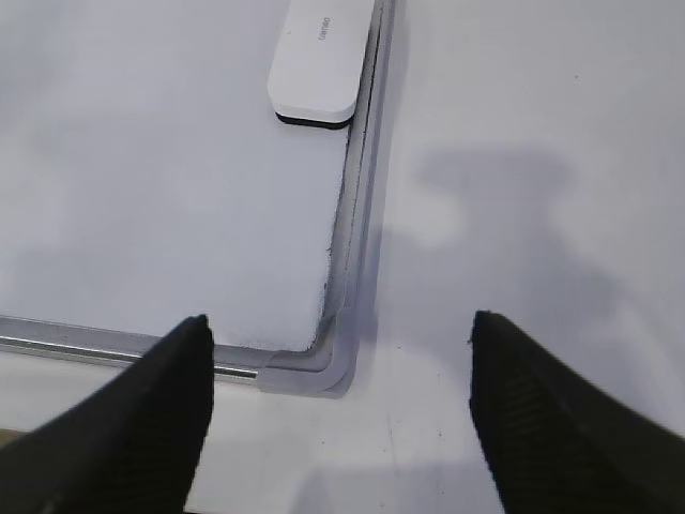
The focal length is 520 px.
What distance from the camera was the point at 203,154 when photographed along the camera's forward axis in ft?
1.183

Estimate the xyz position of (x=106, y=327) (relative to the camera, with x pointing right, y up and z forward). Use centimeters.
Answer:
(-13.5, -5.1, 30.0)

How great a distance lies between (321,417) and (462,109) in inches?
9.55

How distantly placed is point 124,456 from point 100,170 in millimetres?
316

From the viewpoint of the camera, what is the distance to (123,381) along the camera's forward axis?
89 mm

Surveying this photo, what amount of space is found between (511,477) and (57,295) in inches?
11.39

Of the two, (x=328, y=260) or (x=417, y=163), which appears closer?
(x=328, y=260)

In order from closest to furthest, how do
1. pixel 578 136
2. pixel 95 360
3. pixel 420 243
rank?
pixel 95 360 < pixel 420 243 < pixel 578 136

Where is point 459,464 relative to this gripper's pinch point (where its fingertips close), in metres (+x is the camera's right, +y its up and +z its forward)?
(0.061, -0.093, 0.154)

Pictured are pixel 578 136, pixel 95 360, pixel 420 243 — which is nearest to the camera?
pixel 95 360

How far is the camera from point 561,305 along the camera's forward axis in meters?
0.318

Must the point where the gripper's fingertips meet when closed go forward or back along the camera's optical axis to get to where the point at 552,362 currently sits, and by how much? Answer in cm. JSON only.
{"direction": "back", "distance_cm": 2.6}

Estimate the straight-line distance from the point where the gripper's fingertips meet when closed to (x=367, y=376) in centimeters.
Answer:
18.4

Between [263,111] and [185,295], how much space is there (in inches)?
5.79

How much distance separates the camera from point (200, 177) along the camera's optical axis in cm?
35.2

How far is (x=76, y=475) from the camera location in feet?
0.210

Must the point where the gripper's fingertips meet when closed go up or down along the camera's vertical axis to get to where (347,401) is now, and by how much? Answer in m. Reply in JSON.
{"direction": "down", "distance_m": 0.065}

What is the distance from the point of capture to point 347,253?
320 mm

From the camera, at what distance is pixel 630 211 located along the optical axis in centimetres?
35.1

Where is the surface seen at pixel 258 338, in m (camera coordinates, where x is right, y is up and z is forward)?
(-0.048, -0.057, 0.294)

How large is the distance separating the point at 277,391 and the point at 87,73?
0.282 m

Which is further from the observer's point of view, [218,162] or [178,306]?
[218,162]

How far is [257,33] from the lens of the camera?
421 mm

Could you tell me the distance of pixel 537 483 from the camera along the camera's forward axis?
0.087m

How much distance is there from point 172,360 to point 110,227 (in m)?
0.265

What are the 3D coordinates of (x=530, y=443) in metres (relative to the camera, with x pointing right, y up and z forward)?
(0.032, -0.035, 0.090)

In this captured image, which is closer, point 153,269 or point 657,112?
point 153,269
